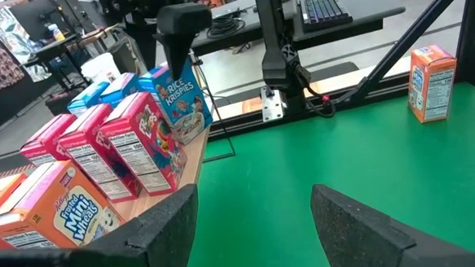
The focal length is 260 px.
Suppose the robot wants the orange box at [55, 214] dead centre in its view. Should it rotate the camera right or left? Left
Rotating the image by a full turn, which half holds the orange box at [55, 214], left or right? Left
